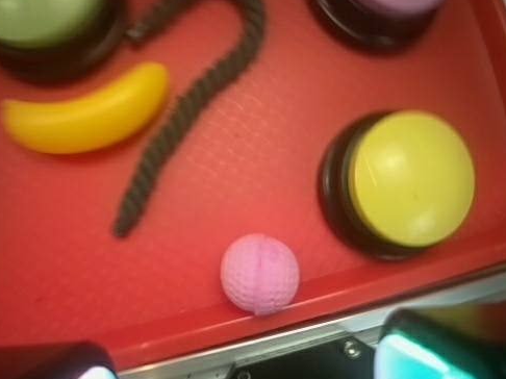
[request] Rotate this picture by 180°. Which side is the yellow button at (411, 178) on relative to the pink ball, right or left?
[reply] left
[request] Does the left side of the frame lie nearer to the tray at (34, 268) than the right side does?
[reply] yes
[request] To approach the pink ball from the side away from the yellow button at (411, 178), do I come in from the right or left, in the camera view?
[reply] left
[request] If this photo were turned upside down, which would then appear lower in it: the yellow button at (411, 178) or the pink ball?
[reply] the yellow button
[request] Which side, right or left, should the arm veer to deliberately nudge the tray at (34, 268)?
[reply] left
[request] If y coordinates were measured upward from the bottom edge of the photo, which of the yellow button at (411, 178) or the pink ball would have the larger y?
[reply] the yellow button
